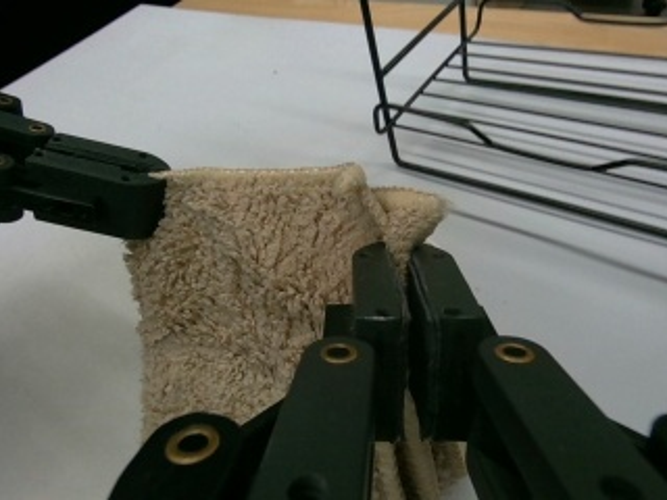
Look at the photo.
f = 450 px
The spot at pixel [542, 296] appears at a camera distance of 21.6 centimeters.
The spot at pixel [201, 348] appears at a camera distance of 16.1 centimeters.
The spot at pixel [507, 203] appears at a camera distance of 26.0 centimeters.
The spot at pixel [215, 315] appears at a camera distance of 15.3 centimeters.
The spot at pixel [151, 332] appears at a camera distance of 17.0 centimeters.
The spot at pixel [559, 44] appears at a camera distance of 36.9 centimeters.
